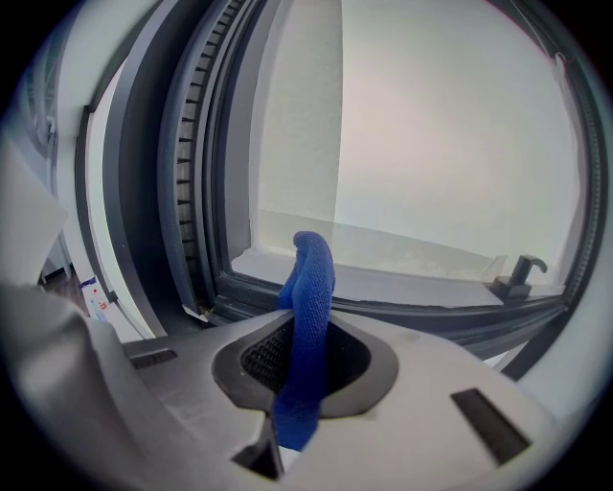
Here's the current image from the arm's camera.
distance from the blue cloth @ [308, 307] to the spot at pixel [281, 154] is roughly 14cm
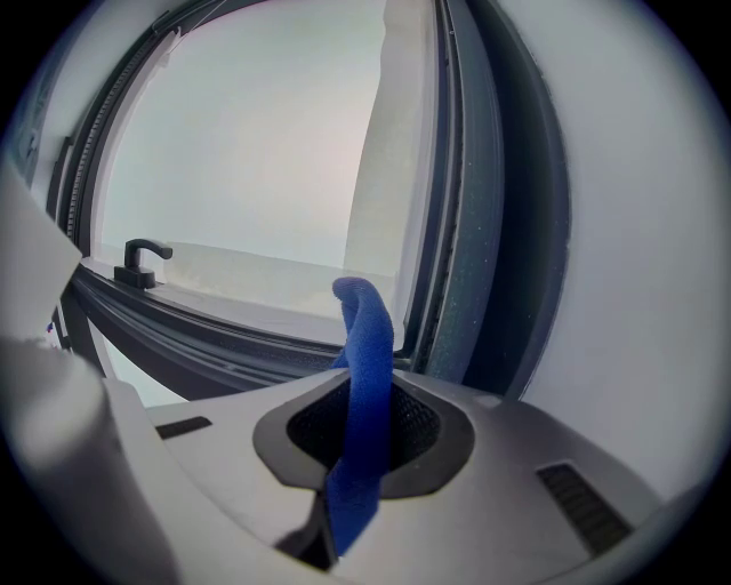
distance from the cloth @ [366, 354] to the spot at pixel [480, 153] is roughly 13cm
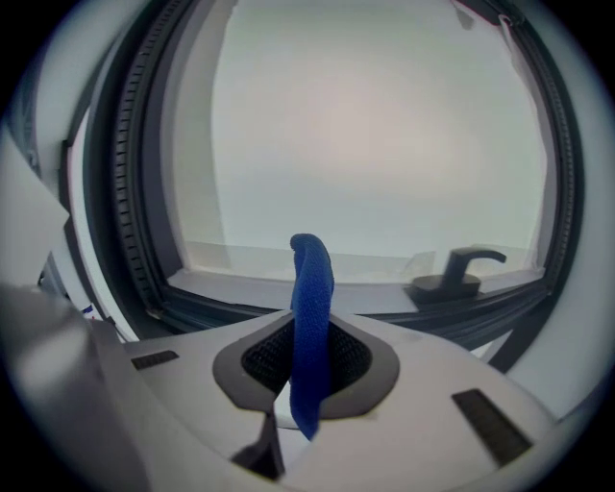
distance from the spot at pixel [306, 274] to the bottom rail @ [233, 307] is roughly 11cm
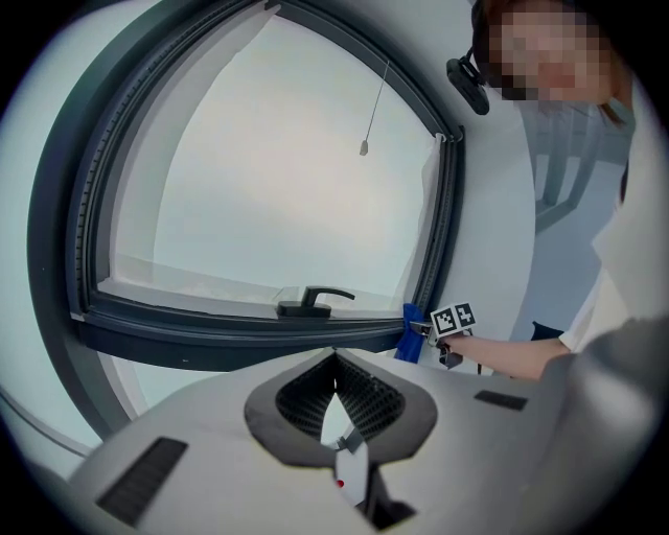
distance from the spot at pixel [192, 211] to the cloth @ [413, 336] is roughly 62cm
